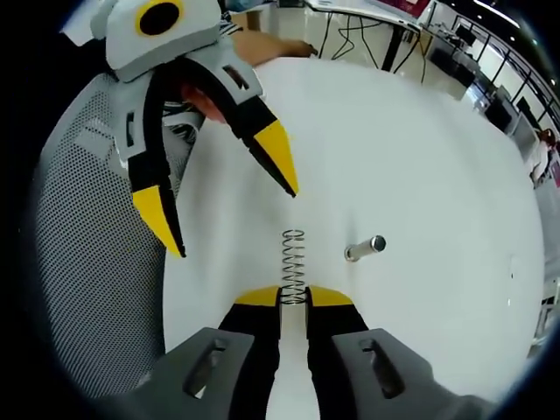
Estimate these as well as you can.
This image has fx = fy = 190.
The point at (234,84) or the point at (240,241), which one's closer?
Answer:
point at (234,84)
i need the depth for the point at (225,58)
Answer in centimeters. Just the number.
Answer:
9.3
How far off is the point at (335,229) from whoever took this picture (centimeters)? Just the number.
Answer:
17.9
In this picture, how far from the camera is the point at (407,190) (centimeters)? Just the number.
Answer:
19.5
distance camera the point at (325,226)
Answer in centimeters. Just the number.
Answer:
18.0
At what distance from the camera does the point at (423,273) appear (centimeters)? Just the number.
Answer:
15.7
How far apart, point to point, are the point at (423,273) and the point at (407,190) (centimeters)? Just the number.
Answer:
10.3
